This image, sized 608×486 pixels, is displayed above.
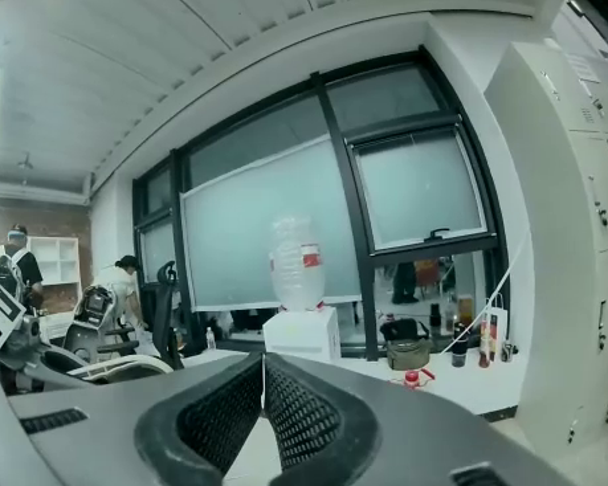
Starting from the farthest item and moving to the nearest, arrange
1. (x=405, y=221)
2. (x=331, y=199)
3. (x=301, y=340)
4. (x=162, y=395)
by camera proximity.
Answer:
(x=331, y=199)
(x=405, y=221)
(x=301, y=340)
(x=162, y=395)

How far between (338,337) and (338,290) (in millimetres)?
446

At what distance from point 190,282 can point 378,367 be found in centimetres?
179.0

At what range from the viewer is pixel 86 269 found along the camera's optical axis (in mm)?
1896

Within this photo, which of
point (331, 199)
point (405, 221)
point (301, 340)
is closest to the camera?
point (301, 340)

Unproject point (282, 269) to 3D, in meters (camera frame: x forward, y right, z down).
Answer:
(0.872, -0.092, 0.117)

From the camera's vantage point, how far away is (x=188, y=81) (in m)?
1.341

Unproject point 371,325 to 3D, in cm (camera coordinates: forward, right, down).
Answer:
(123.5, 44.9, 52.2)

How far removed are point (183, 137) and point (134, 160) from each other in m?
0.762

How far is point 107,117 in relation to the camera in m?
1.262

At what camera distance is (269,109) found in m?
1.620

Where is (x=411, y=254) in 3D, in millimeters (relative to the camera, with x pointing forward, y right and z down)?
(1225, 679, 69)

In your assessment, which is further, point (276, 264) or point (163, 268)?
point (163, 268)

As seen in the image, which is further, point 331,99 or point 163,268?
point 331,99

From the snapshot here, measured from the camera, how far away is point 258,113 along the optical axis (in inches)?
64.75

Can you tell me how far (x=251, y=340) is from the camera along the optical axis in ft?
5.183

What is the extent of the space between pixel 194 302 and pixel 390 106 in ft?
8.036

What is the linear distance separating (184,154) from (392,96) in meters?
2.113

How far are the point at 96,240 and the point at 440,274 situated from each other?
13.387 feet

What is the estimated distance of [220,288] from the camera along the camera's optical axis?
1.668 meters

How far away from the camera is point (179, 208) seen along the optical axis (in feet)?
5.936

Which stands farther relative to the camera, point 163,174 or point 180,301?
point 163,174

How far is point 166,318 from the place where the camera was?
99.6 cm
